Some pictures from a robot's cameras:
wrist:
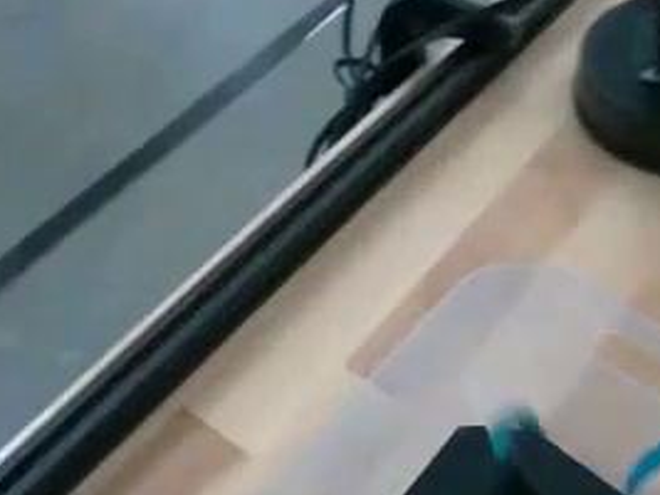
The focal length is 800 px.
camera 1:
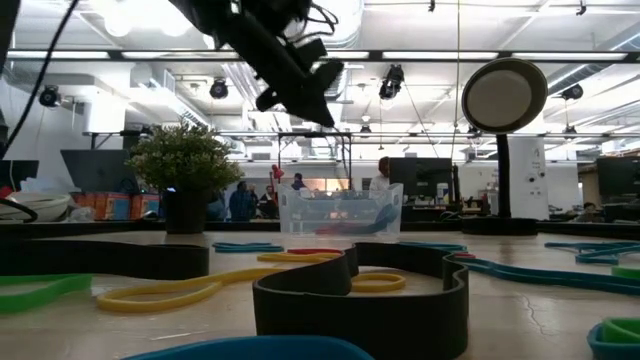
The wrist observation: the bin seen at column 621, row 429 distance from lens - 0.30 m.
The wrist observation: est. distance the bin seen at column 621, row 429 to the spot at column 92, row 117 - 1.89 m.
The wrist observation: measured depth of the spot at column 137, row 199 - 1.79 m.
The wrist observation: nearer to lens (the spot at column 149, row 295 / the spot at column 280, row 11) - The spot at column 149, row 295.
